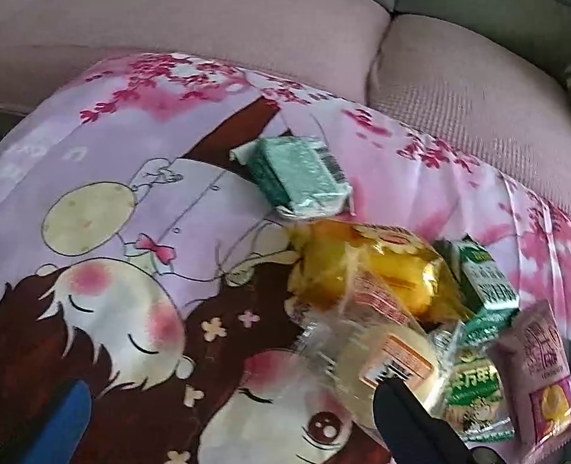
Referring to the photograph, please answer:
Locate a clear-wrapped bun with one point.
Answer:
(384, 364)

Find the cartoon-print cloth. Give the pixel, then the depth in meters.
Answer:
(53, 287), 0.181 meters

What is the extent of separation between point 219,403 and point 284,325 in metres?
0.057

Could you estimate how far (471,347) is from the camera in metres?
0.192

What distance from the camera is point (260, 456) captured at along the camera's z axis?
159 millimetres

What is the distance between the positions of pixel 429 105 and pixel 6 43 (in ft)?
2.301

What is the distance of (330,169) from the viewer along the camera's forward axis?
0.789ft

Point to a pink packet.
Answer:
(542, 377)

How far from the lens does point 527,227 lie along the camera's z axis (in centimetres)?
29.7

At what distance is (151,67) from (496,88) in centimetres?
47.4

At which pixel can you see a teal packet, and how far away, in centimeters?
(300,168), 23.3 centimeters

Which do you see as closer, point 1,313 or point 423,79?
point 1,313

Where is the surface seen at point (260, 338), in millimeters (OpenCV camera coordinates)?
(-13, 59, 196)

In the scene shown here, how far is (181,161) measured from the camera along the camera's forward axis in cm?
25.3

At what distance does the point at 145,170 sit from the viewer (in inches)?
9.57

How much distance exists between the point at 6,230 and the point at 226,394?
0.185 meters

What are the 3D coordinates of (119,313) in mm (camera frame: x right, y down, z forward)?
(-92, 44, 185)

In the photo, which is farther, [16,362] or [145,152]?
[145,152]

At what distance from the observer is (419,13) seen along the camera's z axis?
2.338ft

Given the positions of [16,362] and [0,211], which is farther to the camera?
[0,211]

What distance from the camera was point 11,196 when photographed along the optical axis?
0.701ft

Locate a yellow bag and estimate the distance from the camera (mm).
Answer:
[373, 269], 183 mm
